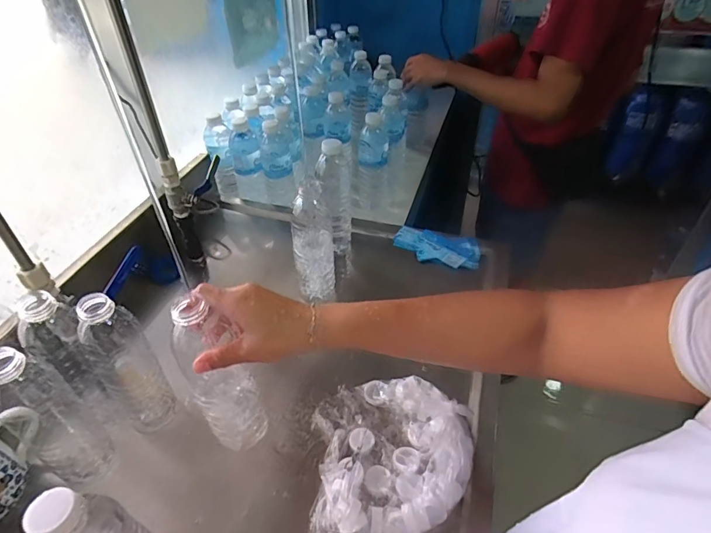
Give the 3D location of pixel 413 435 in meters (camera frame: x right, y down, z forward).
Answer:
(0.071, 0.208, 0.538)

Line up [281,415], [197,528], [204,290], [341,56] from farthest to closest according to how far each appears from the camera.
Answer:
[341,56] → [281,415] → [197,528] → [204,290]

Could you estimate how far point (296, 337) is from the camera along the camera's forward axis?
1.350 feet

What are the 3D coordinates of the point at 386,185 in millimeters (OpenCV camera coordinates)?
(72, -187, 1011)

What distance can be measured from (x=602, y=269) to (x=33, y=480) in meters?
2.06

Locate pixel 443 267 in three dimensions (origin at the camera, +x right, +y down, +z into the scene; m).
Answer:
(0.156, 0.002, 0.777)

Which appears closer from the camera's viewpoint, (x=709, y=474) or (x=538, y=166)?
(x=709, y=474)

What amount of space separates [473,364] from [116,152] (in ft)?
2.30

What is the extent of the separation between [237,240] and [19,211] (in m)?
0.44

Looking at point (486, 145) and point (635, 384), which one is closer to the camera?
point (635, 384)

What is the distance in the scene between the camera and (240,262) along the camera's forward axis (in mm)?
876

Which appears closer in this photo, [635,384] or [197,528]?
[635,384]

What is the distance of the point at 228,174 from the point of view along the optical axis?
2.984 feet

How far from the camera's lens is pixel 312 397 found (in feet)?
1.95

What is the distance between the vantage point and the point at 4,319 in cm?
48.6

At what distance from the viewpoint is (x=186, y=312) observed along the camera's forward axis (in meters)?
0.41

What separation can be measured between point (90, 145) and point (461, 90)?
29.06 inches

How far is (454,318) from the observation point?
41.5cm

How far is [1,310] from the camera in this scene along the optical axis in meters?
0.48

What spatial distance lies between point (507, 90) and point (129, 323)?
0.81 meters

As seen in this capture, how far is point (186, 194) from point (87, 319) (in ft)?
1.02

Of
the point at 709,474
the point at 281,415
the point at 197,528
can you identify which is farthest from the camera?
the point at 281,415

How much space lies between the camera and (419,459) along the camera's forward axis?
19.71 inches
